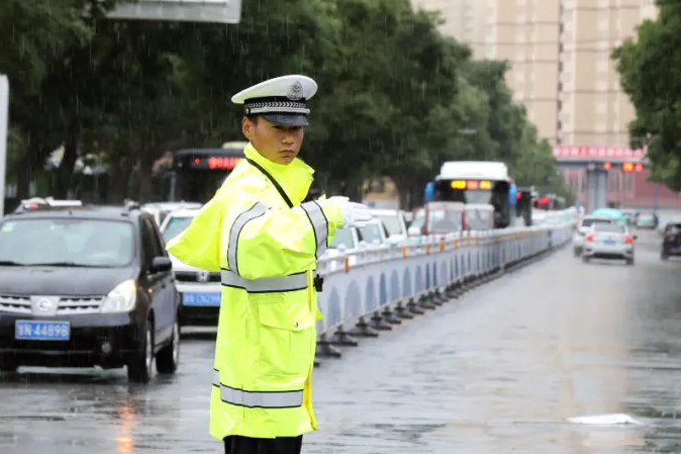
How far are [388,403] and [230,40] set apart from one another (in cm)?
3610

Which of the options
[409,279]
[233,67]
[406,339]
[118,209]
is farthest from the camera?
[233,67]

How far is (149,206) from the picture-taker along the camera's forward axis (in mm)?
40108

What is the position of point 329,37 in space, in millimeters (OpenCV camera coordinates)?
(-290, -5159, 59687)

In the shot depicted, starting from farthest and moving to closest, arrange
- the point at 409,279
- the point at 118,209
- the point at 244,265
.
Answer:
the point at 409,279
the point at 118,209
the point at 244,265

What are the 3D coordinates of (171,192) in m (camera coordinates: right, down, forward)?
(-4.72, -0.96, 60.96)

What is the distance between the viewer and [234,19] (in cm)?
3927

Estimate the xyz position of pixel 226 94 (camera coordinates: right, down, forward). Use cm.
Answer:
(-283, -329, 5435)

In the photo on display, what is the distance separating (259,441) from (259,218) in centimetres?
71

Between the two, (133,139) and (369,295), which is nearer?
(369,295)

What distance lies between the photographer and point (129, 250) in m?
19.5

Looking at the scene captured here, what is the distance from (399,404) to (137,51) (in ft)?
110

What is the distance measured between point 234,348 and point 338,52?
5706 centimetres

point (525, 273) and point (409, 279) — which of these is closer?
point (409, 279)

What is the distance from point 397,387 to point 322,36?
3898cm

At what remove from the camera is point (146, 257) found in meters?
19.6

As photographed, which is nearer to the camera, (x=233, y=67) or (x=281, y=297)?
(x=281, y=297)

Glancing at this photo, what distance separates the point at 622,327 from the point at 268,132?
81.8 ft

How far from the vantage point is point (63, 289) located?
18.7 metres

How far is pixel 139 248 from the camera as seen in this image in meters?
19.5

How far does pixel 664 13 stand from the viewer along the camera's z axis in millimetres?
57404

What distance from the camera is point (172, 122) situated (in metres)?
60.6

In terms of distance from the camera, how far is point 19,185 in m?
50.2
